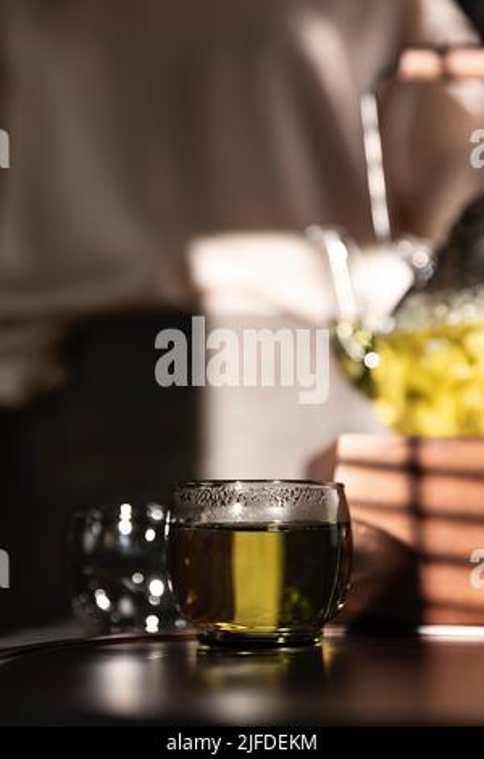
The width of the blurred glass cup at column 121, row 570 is 7.0 cm.
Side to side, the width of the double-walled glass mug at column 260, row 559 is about 6.9 cm.
